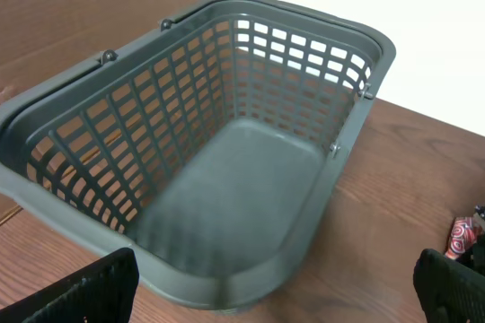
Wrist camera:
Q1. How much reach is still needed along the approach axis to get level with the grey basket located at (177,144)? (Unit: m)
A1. About 0.390 meters.

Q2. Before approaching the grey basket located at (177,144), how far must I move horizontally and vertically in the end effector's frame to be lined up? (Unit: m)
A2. Left 0.166 meters, then down 0.122 meters.

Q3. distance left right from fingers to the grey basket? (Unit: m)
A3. Left 0.166 meters.

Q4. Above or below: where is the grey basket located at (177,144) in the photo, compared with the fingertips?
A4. Above.

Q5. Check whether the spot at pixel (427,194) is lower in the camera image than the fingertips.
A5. No.

